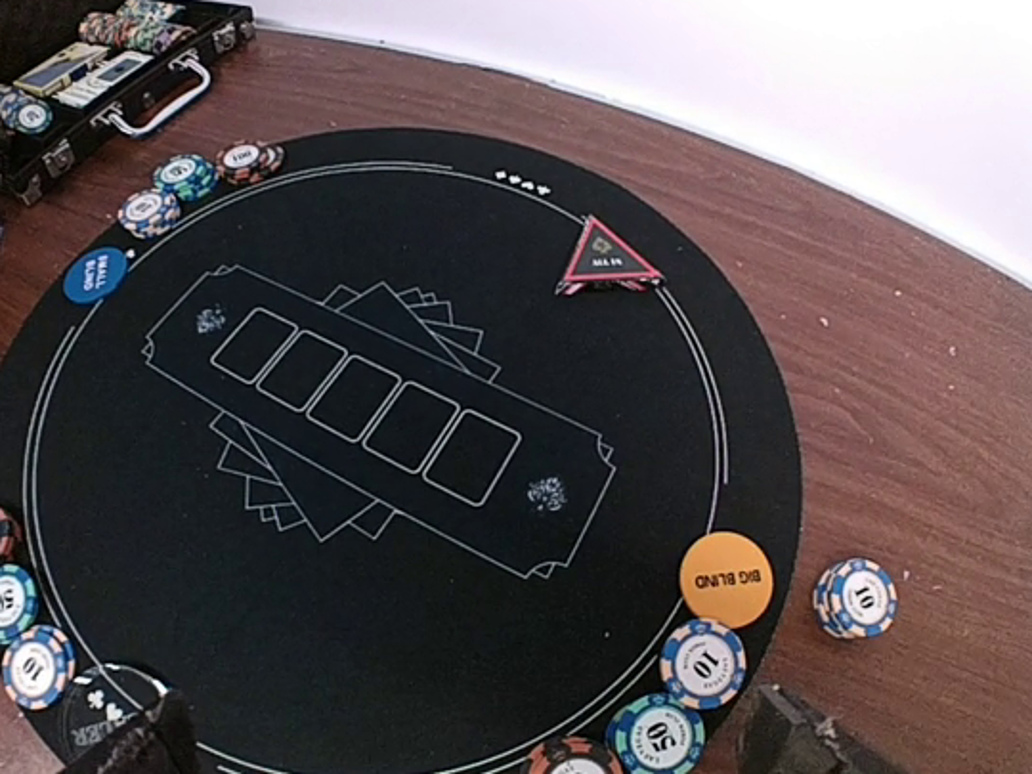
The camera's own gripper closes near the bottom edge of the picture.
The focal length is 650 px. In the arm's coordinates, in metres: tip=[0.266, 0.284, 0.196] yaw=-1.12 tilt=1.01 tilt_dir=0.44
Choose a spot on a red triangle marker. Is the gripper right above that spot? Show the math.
Red triangle marker: pixel (604, 260)
Going straight down, the gripper lands at: (469, 765)
Gap right in the picture ≈ 0.085 m
Gap up in the picture ≈ 0.274 m
Picture right, in the arm's axes = (cos(yaw), sin(yaw)) = (cos(-1.12), sin(-1.12)) = (0.436, -0.900)
Picture up, in the arm's axes = (-sin(yaw), cos(yaw)) = (0.900, 0.436)
Move = gap right × picture right + gap up × picture up = 0.085 × (0.436, -0.900) + 0.274 × (0.900, 0.436) = (0.284, 0.043) m
Goal = tip + move = (0.266, 0.284) + (0.284, 0.043) = (0.550, 0.327) m
Distance to move = √(0.284² + 0.043²) = 0.287 m
Lined up (within 0.02 m)? 0.287 ≥ 0.02, so no
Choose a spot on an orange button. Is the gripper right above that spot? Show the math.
Orange button: pixel (725, 570)
Going straight down, the gripper lands at: (469, 765)
Gap right in the picture ≈ 0.124 m
Gap up in the picture ≈ 0.083 m
Picture right, in the arm's axes = (cos(yaw), sin(yaw)) = (cos(-1.12), sin(-1.12)) = (0.436, -0.900)
Picture up, in the arm's axes = (-sin(yaw), cos(yaw)) = (0.900, 0.436)
Move = gap right × picture right + gap up × picture up = 0.124 × (0.436, -0.900) + 0.083 × (0.900, 0.436) = (0.129, -0.075) m
Goal = tip + move = (0.266, 0.284) + (0.129, -0.075) = (0.395, 0.209) m
Distance to move = √(0.129² + (-0.075)²) = 0.149 m
Lined up (within 0.02 m)? 0.149 ≥ 0.02, so no
